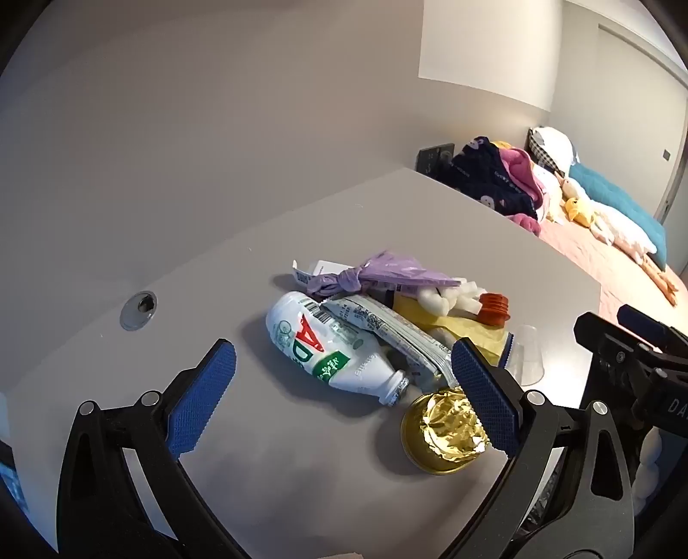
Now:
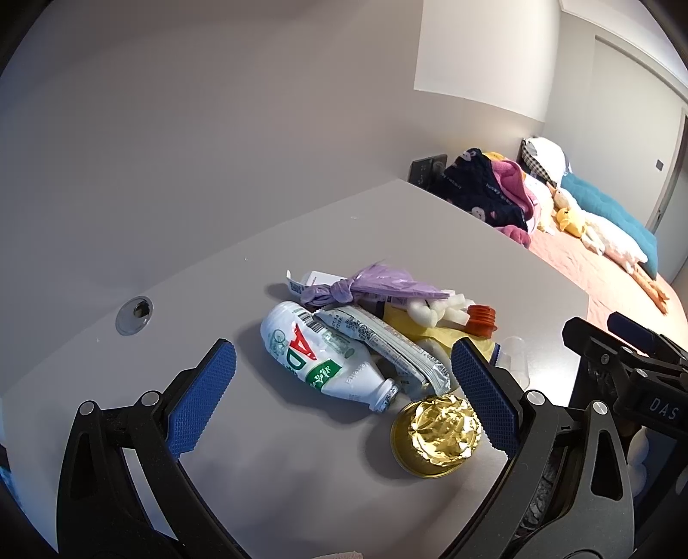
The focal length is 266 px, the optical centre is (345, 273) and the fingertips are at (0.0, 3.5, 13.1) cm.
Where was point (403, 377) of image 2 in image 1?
[414, 369]
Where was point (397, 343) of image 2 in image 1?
[408, 333]
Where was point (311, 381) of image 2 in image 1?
[319, 374]
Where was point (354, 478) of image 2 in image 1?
[362, 475]
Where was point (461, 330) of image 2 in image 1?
[473, 319]
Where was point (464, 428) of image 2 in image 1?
[477, 422]
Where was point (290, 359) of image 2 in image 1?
[296, 351]
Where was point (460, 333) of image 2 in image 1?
[472, 322]
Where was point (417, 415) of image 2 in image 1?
[429, 408]
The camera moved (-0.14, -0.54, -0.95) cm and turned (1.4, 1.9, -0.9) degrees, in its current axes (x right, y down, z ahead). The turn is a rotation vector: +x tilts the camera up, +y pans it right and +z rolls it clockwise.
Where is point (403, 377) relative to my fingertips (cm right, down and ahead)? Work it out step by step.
Match in image 1: (414, 369)
Lens distortion: small
Corrected for the turn = (414, 369) rotated by (-1.4, -1.9, 0.9) degrees = (404, 377)
Disparity in x = 404 - 403 = 1 px, too small to triangulate
Depth: about 21.0 cm
Right of the camera: about 4.9 cm
Down from the camera: about 8.9 cm
From the fingertips = (right, down, depth) - fingertips = (4.9, 8.9, 21.0) - (0.0, 3.5, 13.1) = (4.9, 5.4, 7.9) cm
If I closed now, would that point be between the fingertips? no
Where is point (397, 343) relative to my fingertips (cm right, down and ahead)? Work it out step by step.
Match in image 1: (408, 333)
Lens distortion: small
Corrected for the turn = (408, 333) rotated by (-1.4, -1.9, 0.9) degrees = (398, 340)
Disparity in y = 340 - 343 = -3 px, too small to triangulate
Depth: about 21.7 cm
Right of the camera: about 4.5 cm
Down from the camera: about 5.9 cm
From the fingertips = (right, down, depth) - fingertips = (4.5, 5.9, 21.7) - (0.0, 3.5, 13.1) = (4.5, 2.4, 8.6) cm
If I closed now, would that point be between the fingertips? no
